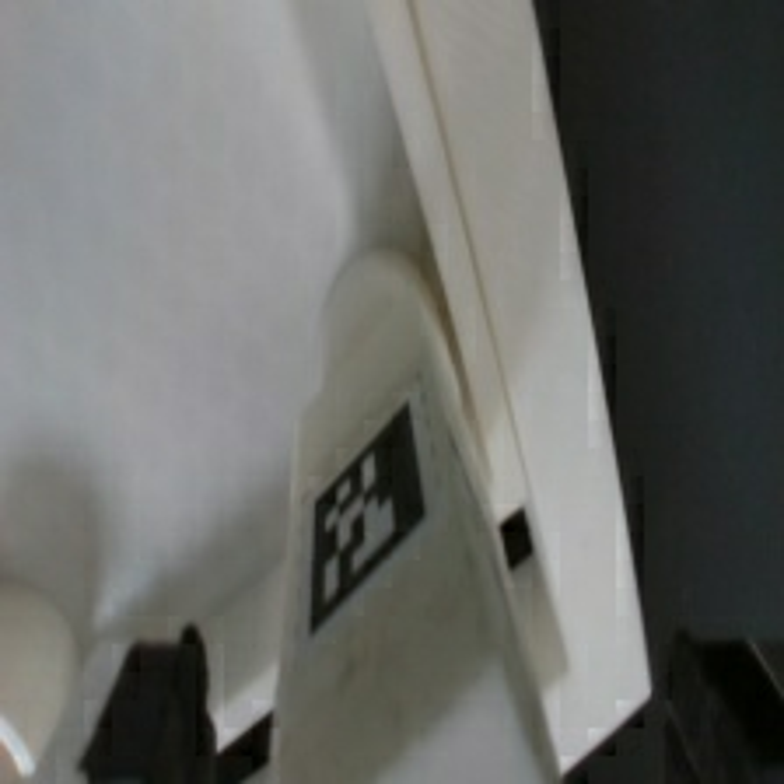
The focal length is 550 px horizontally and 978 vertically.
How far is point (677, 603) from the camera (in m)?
0.193
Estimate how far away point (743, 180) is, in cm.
15.7
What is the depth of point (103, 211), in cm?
13.4
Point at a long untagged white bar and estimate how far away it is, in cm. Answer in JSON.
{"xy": [467, 78], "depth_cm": 11.2}
